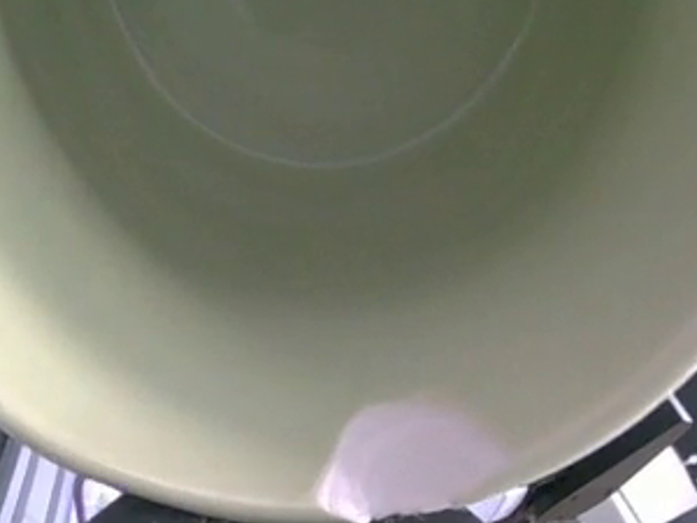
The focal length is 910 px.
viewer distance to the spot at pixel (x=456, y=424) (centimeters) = 9.8
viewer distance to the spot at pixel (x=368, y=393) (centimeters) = 10.6
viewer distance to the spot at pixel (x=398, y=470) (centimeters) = 9.6
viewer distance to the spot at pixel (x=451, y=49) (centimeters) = 13.7
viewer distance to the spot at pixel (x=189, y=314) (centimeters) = 11.4
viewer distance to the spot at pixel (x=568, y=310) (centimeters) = 10.1
